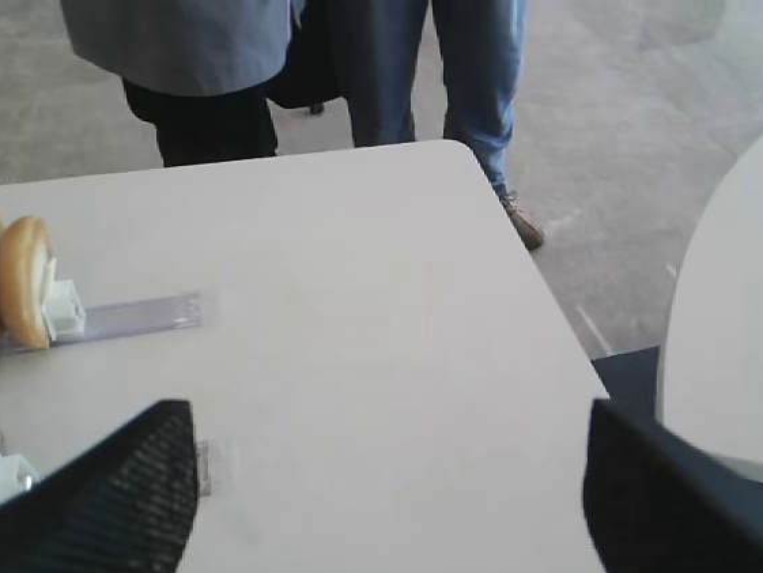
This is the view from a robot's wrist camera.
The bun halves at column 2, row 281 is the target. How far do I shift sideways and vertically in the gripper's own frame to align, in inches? Left 10.3 inches, down 3.3 inches
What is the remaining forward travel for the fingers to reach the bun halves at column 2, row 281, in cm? 32.3 centimetres
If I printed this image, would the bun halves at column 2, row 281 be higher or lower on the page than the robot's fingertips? Higher
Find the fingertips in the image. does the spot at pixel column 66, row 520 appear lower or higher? Lower
